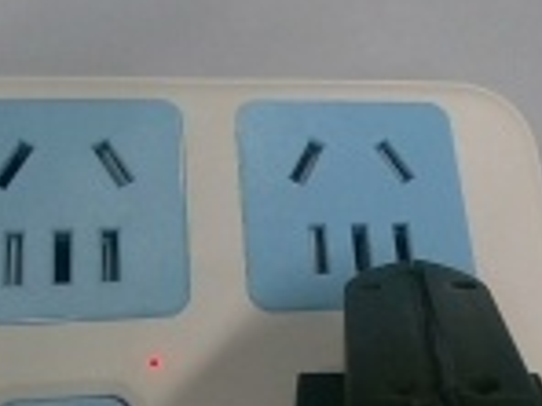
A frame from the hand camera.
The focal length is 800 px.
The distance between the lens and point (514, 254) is 0.121 m.
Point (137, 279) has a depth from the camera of 0.112 m.
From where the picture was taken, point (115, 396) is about 0.105 m away.
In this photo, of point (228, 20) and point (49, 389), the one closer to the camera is point (49, 389).
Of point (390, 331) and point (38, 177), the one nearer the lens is point (390, 331).
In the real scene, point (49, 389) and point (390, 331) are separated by 0.047 m, point to point.
